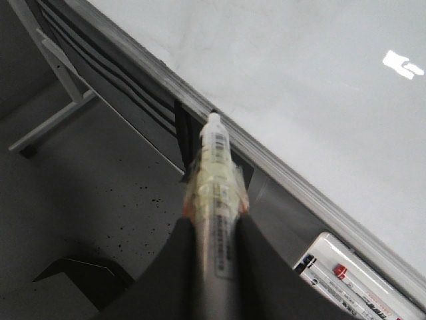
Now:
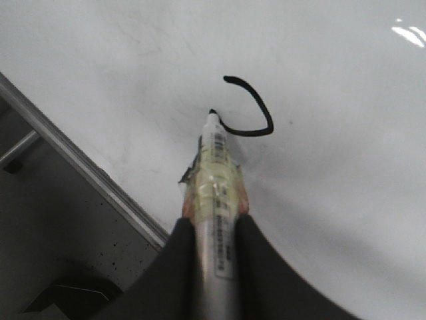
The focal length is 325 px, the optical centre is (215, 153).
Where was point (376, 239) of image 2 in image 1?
[378, 53]
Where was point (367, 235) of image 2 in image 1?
[372, 52]
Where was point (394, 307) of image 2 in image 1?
[391, 110]
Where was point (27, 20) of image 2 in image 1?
out of view
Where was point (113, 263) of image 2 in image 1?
[119, 246]
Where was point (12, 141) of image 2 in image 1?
[30, 128]
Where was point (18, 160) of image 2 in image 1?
[34, 146]
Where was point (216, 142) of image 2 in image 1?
moved
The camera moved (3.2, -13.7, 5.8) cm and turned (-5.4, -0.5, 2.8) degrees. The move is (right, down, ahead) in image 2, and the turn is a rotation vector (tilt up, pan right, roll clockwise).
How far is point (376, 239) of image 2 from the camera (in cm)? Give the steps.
In image 1: (378, 53)
Lens distortion: small
With the camera's turn undone = (378, 53) rotated by (5.4, 0.5, -2.8) degrees = (381, 9)
Parallax in y = 9 - 239 = -230 px
Pixels from centre = 9 - 153 = -144 px
Depth = (focal length * move down - pixels from centre * move ahead) / parallax = (325 * (-13.7) - (-144) * 5.8) / (-230) = (-4452.5 - (-835.2)) / (-230) = -3617.3 / (-230) = 15.7 cm
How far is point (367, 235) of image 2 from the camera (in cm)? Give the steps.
In image 1: (372, 52)
Lens distortion: small
With the camera's turn undone = (372, 52) rotated by (5.4, 0.5, -2.8) degrees = (375, 9)
Parallax in y = 9 - 235 = -226 px
Pixels from centre = 9 - 153 = -144 px
Depth = (focal length * move down - pixels from centre * move ahead) / parallax = (325 * (-13.7) - (-144) * 5.8) / (-226) = (-4452.5 - (-835.2)) / (-226) = -3617.3 / (-226) = 16.0 cm
